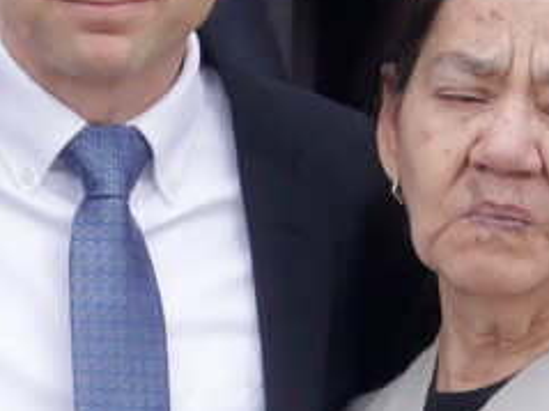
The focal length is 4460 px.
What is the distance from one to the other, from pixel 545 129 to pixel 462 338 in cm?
29

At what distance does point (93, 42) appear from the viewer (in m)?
4.89

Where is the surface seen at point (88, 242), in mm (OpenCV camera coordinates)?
(-204, 40, 4880)

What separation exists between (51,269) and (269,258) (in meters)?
0.25

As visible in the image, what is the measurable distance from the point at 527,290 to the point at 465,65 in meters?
0.26

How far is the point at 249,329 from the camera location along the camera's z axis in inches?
196

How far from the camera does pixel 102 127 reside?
5.02 metres

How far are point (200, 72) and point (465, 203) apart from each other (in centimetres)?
65

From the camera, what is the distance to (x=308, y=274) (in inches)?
197

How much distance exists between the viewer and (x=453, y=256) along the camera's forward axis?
4790 millimetres

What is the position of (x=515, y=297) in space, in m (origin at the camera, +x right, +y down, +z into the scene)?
(0.26, 0.10, 4.77)

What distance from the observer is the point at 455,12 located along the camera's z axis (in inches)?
194

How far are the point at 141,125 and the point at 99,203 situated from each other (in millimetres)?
128

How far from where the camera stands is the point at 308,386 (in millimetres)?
4915

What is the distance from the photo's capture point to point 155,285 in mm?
4892

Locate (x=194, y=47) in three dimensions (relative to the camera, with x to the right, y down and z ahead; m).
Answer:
(-0.10, -0.19, 5.29)

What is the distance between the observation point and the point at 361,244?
521 cm

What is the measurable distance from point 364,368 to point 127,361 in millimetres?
476
